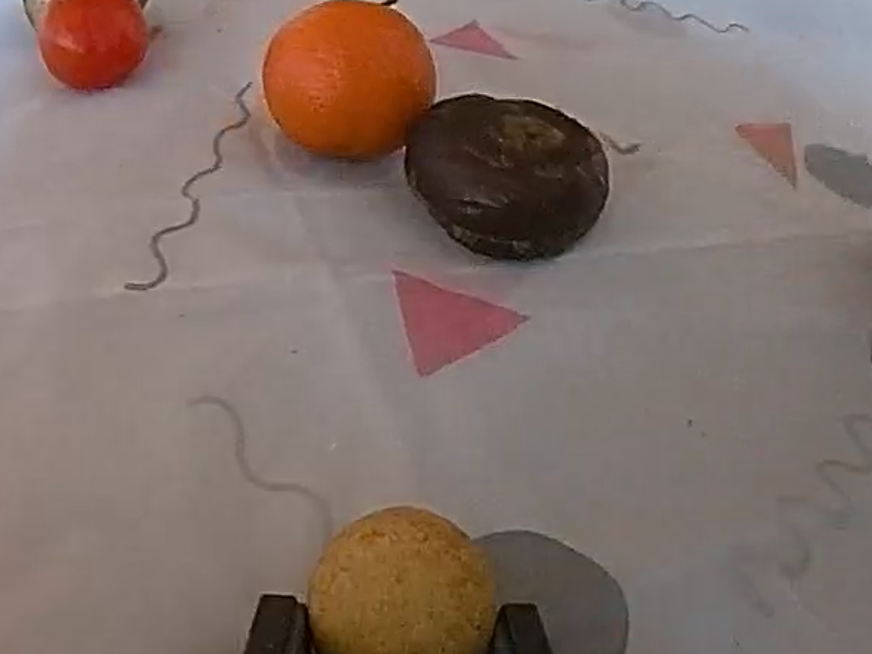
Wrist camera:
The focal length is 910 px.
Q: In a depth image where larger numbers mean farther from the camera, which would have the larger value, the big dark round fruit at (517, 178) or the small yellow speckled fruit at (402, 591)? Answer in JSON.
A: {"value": "the big dark round fruit"}
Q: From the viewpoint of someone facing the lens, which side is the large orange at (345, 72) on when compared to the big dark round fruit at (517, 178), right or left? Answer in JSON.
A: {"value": "right"}
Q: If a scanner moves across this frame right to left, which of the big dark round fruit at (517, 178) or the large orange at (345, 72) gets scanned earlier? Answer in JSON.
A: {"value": "the big dark round fruit"}
